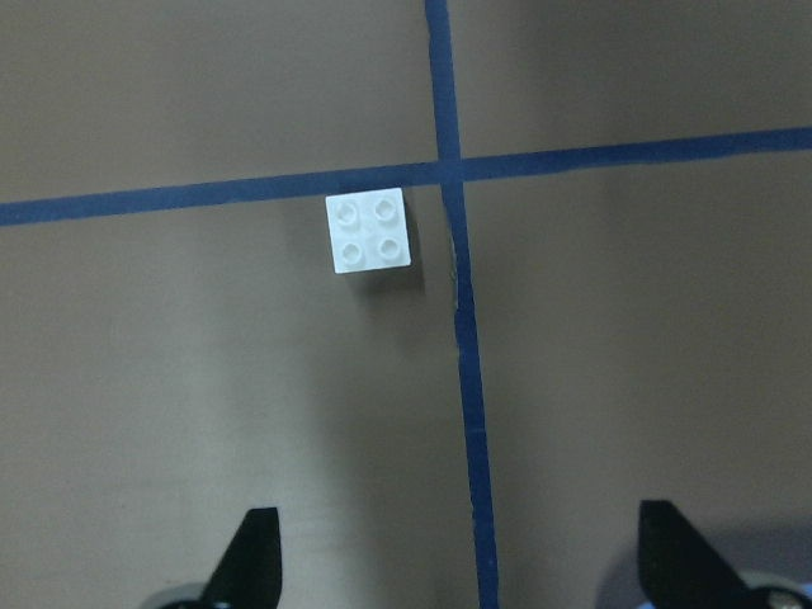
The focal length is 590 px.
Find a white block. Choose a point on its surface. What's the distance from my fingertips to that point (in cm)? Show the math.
Where the fingertips would meet: at (454, 517), depth ~ 16.0 cm
White block: at (368, 221), depth ~ 24.4 cm
Forward = object depth - fingertip depth = 24.4 - 16.0 = 8.4 cm
Right of the fingertips ~ -2.9 cm
Down from the fingertips ~ -9.3 cm
Total distance = sqrt(forward**2 + right**2 + down**2) = sqrt(8.4**2 + (-2.9)**2 + (-9.3)**2) = 12.9 cm
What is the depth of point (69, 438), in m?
0.276
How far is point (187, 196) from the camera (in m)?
0.263
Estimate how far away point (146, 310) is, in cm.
26.9
